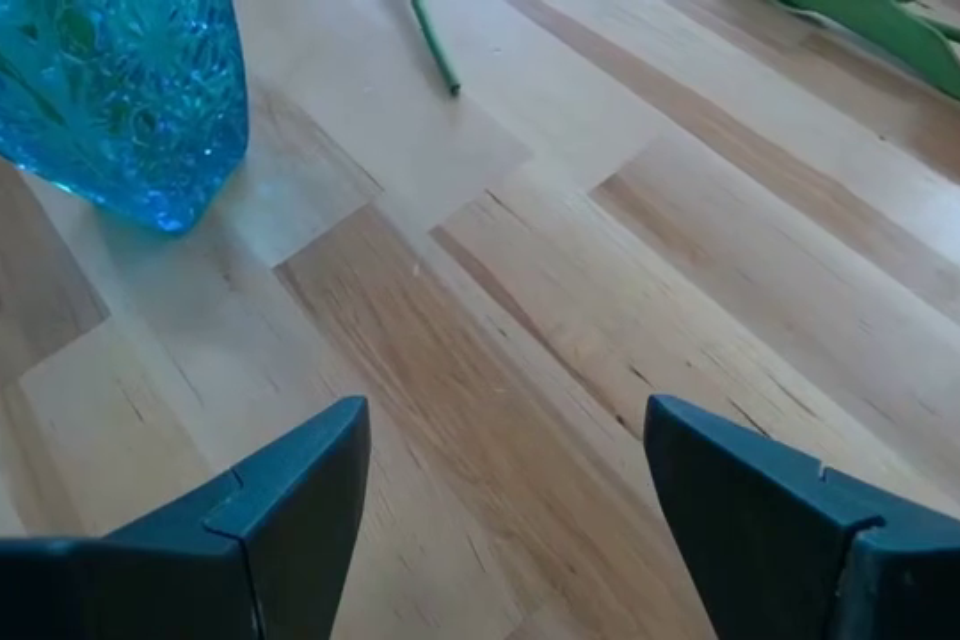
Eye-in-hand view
- What is the remaining forward travel for the fingers to reach the blue vase at <77, 89>? Answer in cm. Number only.
= 3.6
- Relative to the gripper's current aim, how far over and up or down is the blue vase at <77, 89>? Answer in cm. Number only. Positive means right and down.
= (-9.4, -5.9)
